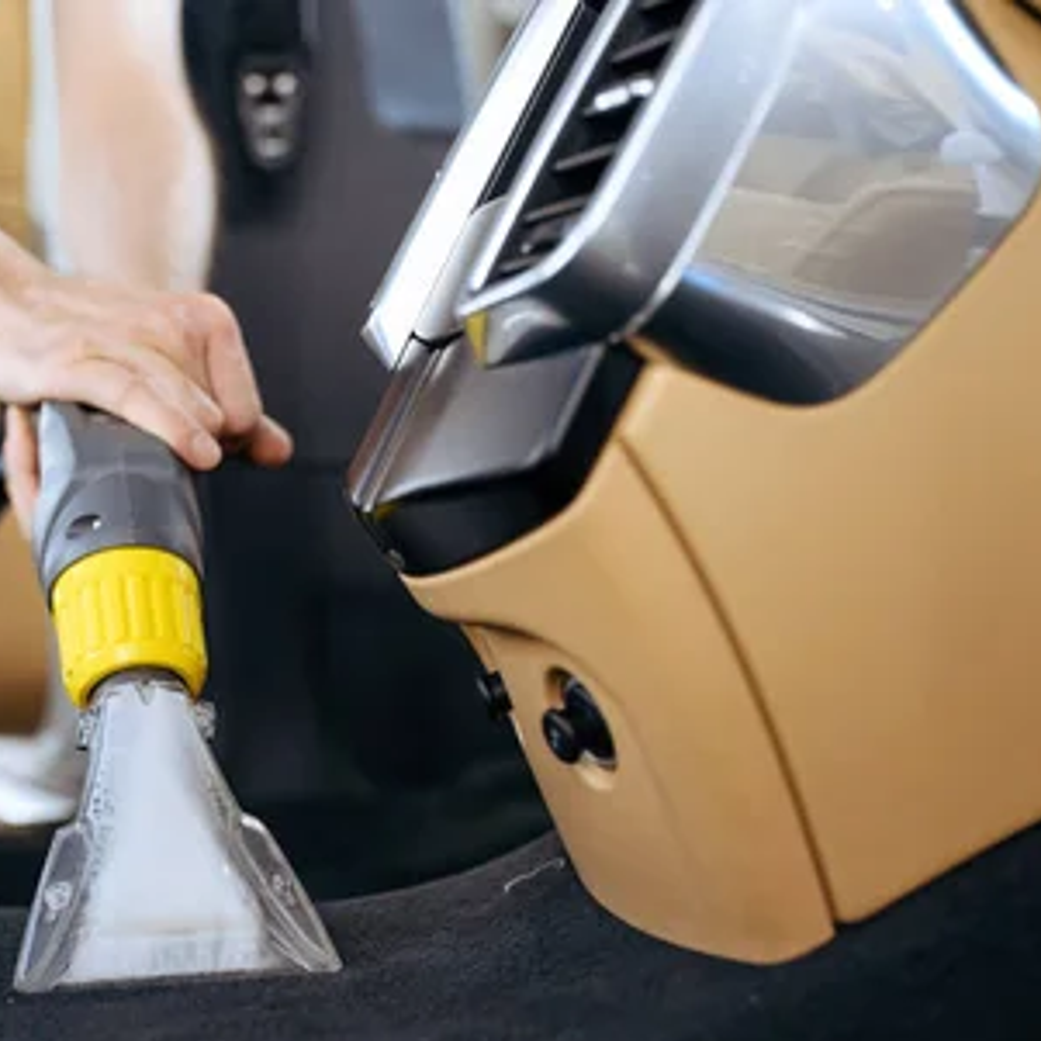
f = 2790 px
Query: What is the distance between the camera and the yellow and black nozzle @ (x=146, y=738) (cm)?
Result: 98.1 cm
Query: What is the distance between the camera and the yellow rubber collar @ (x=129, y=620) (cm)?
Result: 99.4 cm
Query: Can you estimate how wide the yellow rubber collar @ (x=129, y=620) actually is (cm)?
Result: 5.3 cm
